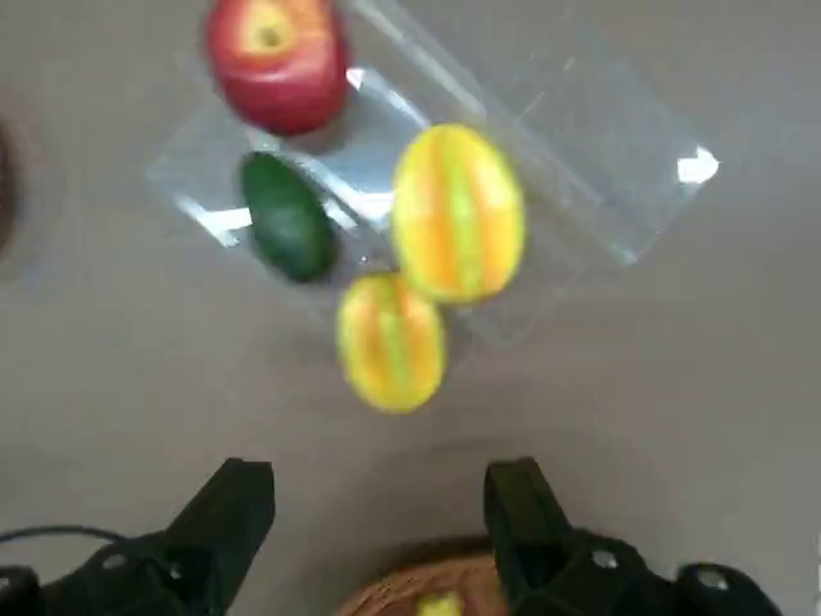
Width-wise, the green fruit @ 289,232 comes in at 5.0 centimeters.
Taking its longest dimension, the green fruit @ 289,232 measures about 9.4 centimeters.
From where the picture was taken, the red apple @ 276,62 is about 24.5 centimeters away.
